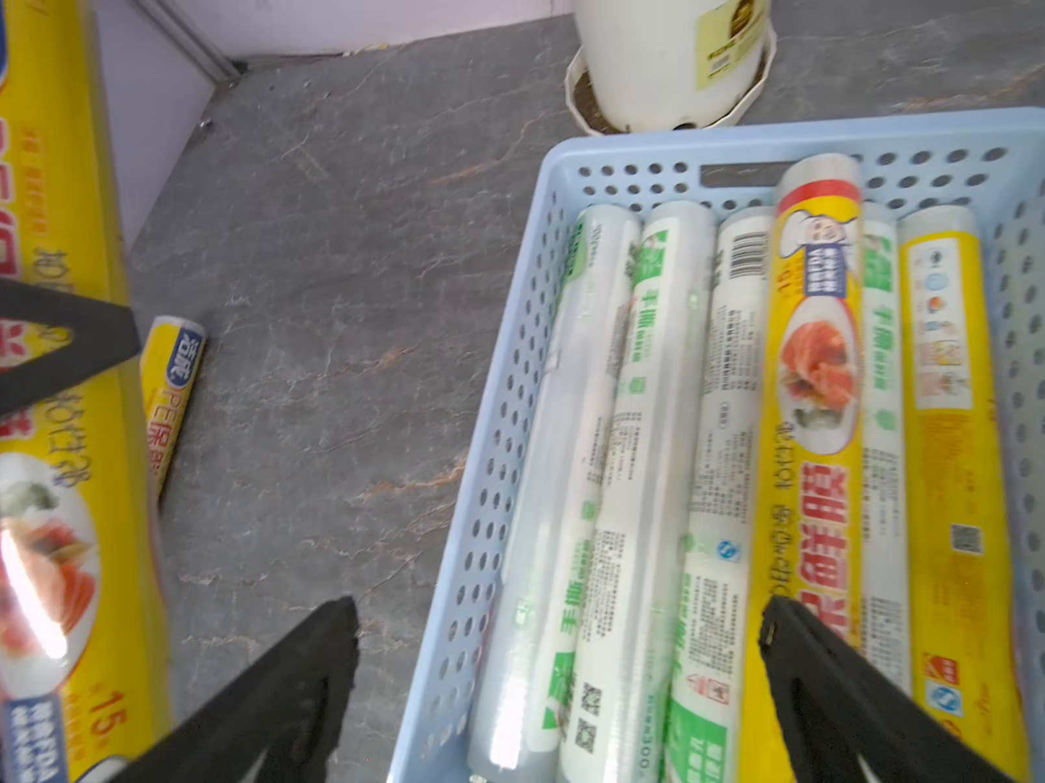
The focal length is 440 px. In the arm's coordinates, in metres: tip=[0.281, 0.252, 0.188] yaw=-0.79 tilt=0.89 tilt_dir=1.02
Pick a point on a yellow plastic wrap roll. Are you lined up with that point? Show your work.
Yellow plastic wrap roll: at (959, 536)
Going straight down, the gripper lands at: (628, 603)
Gap right in the picture ≈ 0.143 m
Gap up in the picture ≈ 0.027 m
Picture right, in the arm's axes = (cos(yaw), sin(yaw)) = (cos(-0.79), sin(-0.79)) = (0.704, -0.710)
Picture up, in the arm's axes = (-sin(yaw), cos(yaw)) = (0.710, 0.704)
Move = gap right × picture right + gap up × picture up = 0.143 × (0.704, -0.710) + 0.027 × (0.710, 0.704) = (0.120, -0.083) m
Goal = tip + move = (0.281, 0.252) + (0.120, -0.083) = (0.401, 0.169) m
Distance to move = √(0.120² + (-0.083)²) = 0.146 m
Lined up (within 0.02 m)? 0.146 ≥ 0.02, so no
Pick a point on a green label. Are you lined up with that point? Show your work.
Green label: at (693, 735)
Going straight down, the gripper lands at: (628, 603)
Gap right in the picture ≈ 0.025 m
Gap up in the picture ≈ -0.047 m
Picture right, in the arm's axes = (cos(yaw), sin(yaw)) = (cos(-0.79), sin(-0.79)) = (0.704, -0.710)
Picture up, in the arm's axes = (-sin(yaw), cos(yaw)) = (0.710, 0.704)
Move = gap right × picture right + gap up × picture up = 0.025 × (0.704, -0.710) + (-0.047) × (0.710, 0.704) = (-0.016, -0.051) m
Goal = tip + move = (0.281, 0.252) + (-0.016, -0.051) = (0.265, 0.201) m
Distance to move = √((-0.016)² + (-0.051)²) = 0.053 m
Lined up (within 0.02 m)? 0.053 ≥ 0.02, so no
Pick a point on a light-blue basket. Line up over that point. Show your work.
Light-blue basket: at (1003, 161)
Going straight down, the gripper lands at: (628, 603)
Gap right in the picture ≈ 0.194 m
Gap up in the picture ≈ 0.188 m
Picture right, in the arm's axes = (cos(yaw), sin(yaw)) = (cos(-0.79), sin(-0.79)) = (0.704, -0.710)
Picture up, in the arm's axes = (-sin(yaw), cos(yaw)) = (0.710, 0.704)
Move = gap right × picture right + gap up × picture up = 0.194 × (0.704, -0.710) + 0.188 × (0.710, 0.704) = (0.270, -0.005) m
Goal = tip + move = (0.281, 0.252) + (0.270, -0.005) = (0.551, 0.247) m
Distance to move = √(0.270² + (-0.005)²) = 0.270 m
Already lined up (within 0.02 m)? 0.270 ≥ 0.02, so no
